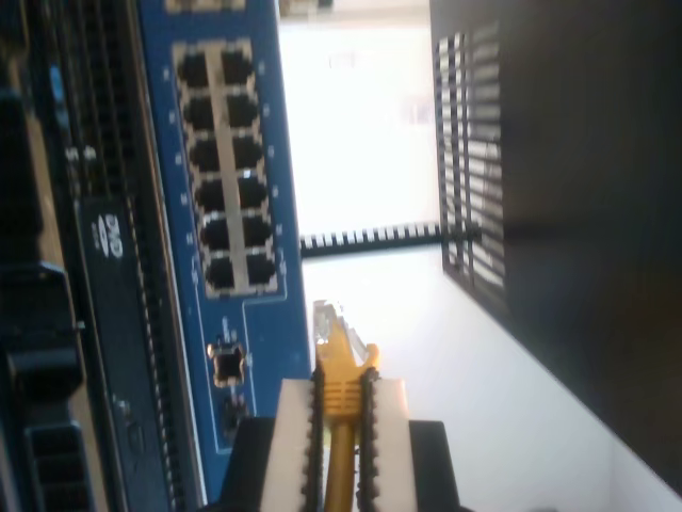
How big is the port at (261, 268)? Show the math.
Real size ≈ 1.1 cm
Endpoints: (261, 254), (261, 284)
Size in the image = 284 − 254 = 30 px
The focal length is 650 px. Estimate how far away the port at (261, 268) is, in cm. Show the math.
Depth = focal length × real size ÷ size in the image = 650 × 1.1 ÷ 30 = 23.8 cm
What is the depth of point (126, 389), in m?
0.227
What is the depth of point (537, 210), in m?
0.414
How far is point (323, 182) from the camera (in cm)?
257.8
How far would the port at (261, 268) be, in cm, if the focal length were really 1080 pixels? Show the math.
Depth = focal length × real size ÷ size in the image = 1080 × 1.1 ÷ 30 = 39.6 cm
